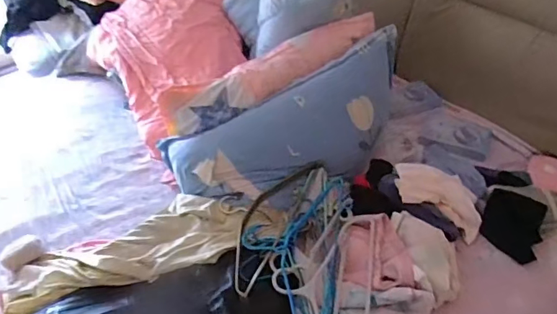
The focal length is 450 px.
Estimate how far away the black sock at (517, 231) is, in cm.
118.9
